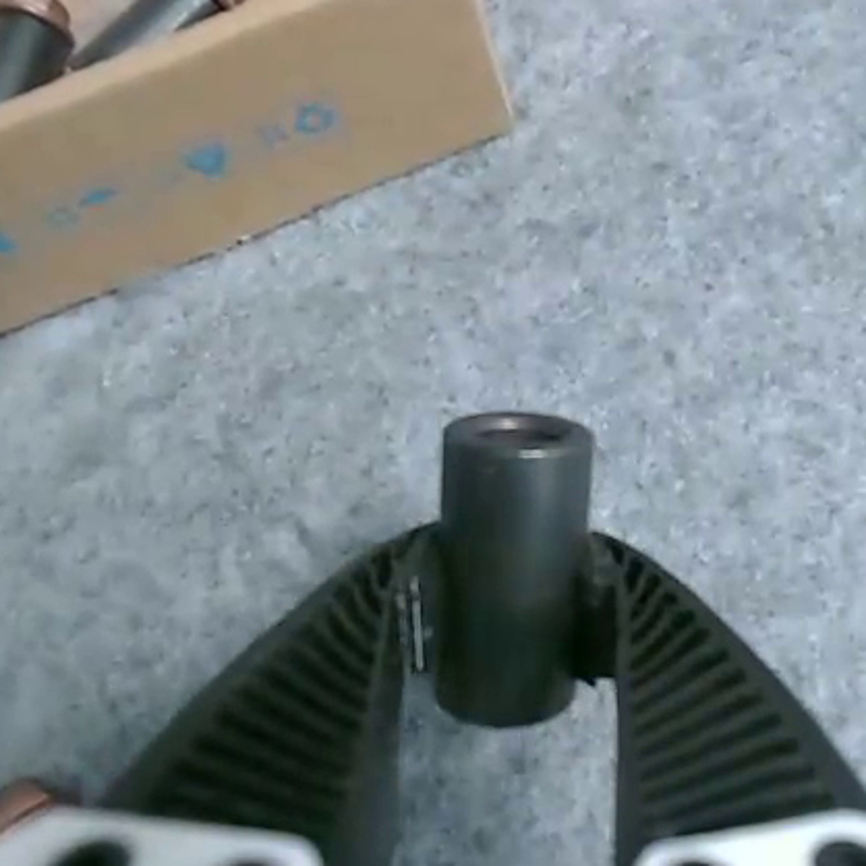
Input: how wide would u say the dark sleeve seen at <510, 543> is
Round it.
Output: ~0.02 m
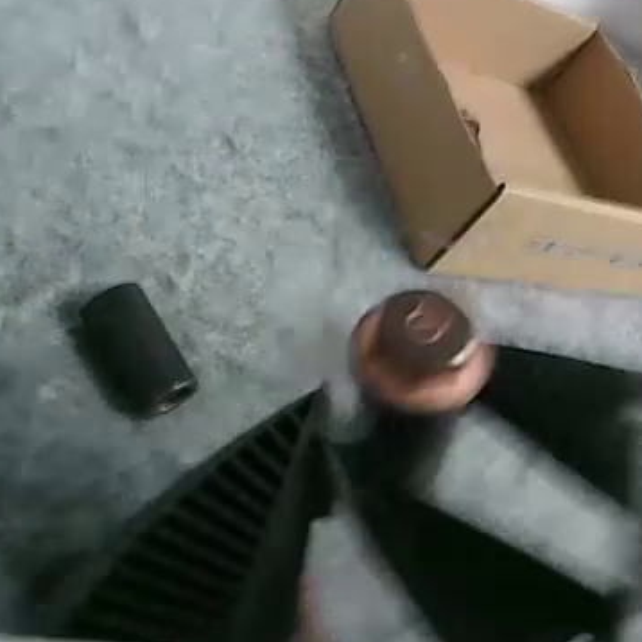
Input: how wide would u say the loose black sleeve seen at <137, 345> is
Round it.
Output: ~0.02 m
